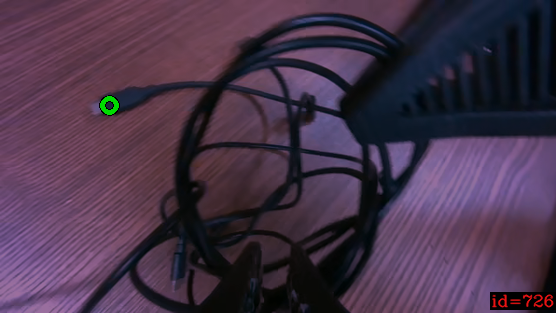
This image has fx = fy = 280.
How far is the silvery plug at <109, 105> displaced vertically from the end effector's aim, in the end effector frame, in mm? up: 24 mm
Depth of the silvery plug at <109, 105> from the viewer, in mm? 177 mm
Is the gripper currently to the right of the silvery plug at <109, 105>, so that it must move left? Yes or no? yes
